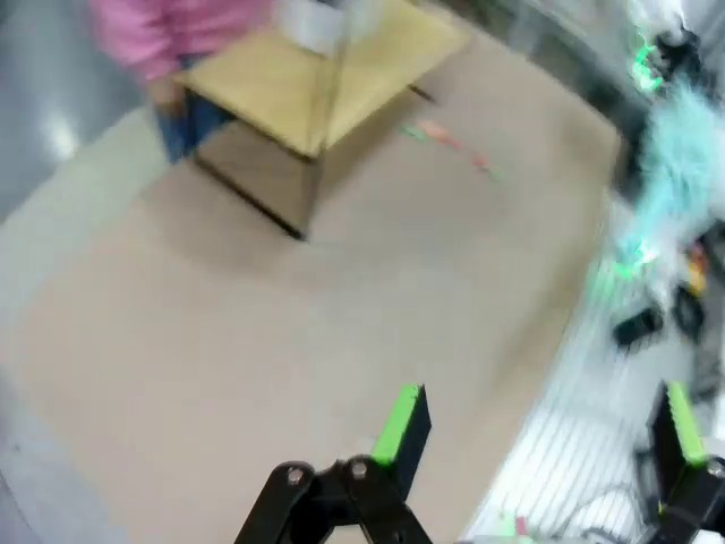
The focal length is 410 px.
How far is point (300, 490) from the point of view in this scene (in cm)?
9.3

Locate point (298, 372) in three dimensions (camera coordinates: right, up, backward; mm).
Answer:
(-84, -93, -466)

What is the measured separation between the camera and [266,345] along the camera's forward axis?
465mm

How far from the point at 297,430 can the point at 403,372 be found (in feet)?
0.522

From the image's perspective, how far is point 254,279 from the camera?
496 mm

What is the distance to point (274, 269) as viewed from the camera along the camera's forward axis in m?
0.514

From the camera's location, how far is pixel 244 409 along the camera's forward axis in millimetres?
418

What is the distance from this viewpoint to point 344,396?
475mm

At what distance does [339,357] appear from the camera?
49.6 centimetres

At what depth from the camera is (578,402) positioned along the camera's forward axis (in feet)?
2.328

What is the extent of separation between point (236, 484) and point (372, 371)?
21.6 centimetres

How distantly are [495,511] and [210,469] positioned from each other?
497 millimetres

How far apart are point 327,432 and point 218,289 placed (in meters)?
0.213

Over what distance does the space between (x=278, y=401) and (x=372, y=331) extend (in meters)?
0.158

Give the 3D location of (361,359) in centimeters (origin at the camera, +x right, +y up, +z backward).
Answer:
(-1.1, -8.4, -50.7)

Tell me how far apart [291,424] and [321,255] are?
0.232 meters

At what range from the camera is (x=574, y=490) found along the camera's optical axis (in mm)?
645

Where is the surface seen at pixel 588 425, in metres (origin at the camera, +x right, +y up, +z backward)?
(0.436, -0.265, -0.711)
